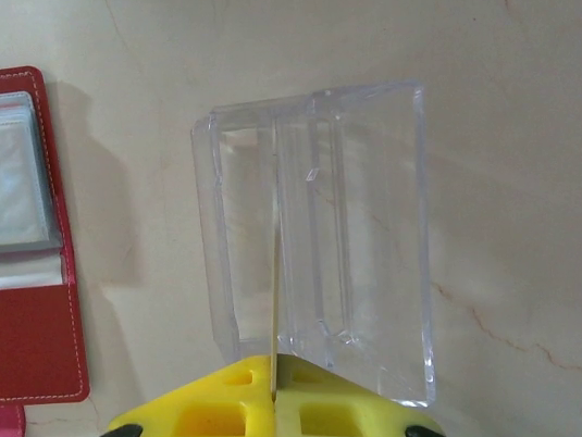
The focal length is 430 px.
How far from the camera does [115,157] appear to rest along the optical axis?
0.192m

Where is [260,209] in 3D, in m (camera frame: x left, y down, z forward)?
(0.014, -0.004, 0.193)

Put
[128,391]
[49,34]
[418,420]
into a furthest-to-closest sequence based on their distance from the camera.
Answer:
[128,391] > [49,34] > [418,420]

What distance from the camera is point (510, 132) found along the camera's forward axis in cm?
18.8

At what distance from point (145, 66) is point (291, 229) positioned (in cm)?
9.7

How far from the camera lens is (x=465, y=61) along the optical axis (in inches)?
7.28

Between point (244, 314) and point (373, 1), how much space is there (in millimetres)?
149

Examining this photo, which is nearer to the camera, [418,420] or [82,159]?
[418,420]

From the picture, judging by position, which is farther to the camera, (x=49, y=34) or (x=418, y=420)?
(x=49, y=34)

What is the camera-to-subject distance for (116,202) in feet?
0.638

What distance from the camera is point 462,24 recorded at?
183mm

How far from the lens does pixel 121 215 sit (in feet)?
0.641

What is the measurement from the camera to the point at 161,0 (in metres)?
0.183

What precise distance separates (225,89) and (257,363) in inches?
5.34

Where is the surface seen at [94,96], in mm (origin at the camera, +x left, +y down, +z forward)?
(89, -55, 189)

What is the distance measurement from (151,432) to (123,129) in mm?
159

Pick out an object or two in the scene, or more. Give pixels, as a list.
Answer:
- clear plastic tray [357, 225]
- thin tan credit card [274, 290]

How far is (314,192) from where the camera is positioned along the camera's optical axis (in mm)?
193
